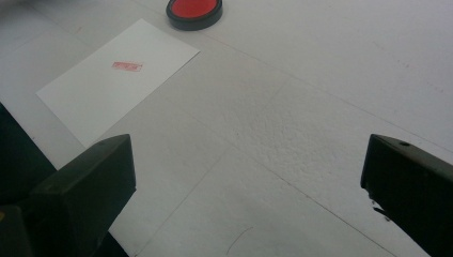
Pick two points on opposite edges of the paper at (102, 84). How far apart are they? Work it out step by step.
Physical size ≈ 14.4 cm
Endpoints: (62, 120), (163, 33)
Apparent size = √((163 − 62)² + (120 − 33)²) = 133 px
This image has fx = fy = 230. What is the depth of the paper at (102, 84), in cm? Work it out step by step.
Depth = focal length × physical size ÷ apparent size = 230 × 14.4 ÷ 133 = 24.9 cm
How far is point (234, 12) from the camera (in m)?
0.284
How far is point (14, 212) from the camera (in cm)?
4.7
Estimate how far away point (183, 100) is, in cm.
22.1
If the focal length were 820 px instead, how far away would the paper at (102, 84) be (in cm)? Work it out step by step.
Depth = focal length × physical size ÷ apparent size = 820 × 14.4 ÷ 133 = 88.8 cm
